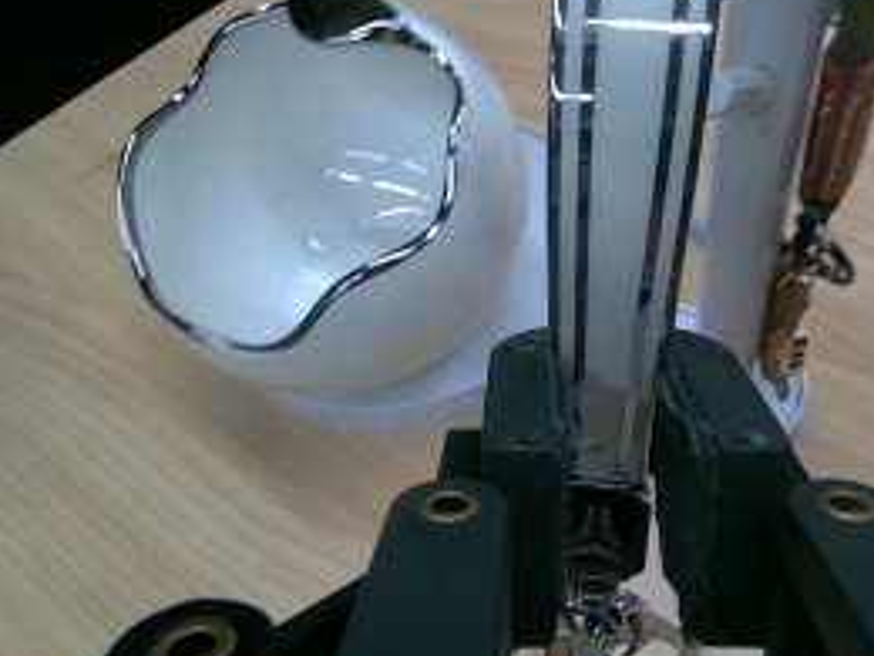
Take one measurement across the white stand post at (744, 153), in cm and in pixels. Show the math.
Actual size ≈ 1.8 cm
Edge pixels: (714, 150), (798, 160)
Size in the image = √((798 − 714)² + (160 − 150)²) = 85 px
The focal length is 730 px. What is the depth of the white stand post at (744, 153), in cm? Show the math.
Depth = focal length × actual size / size in the image = 730 × 1.8 / 85 = 15.5 cm
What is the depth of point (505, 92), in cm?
38.2
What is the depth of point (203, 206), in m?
0.266
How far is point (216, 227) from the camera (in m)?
0.270
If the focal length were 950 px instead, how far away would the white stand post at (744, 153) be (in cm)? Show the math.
Depth = focal length × actual size / size in the image = 950 × 1.8 / 85 = 20.1 cm
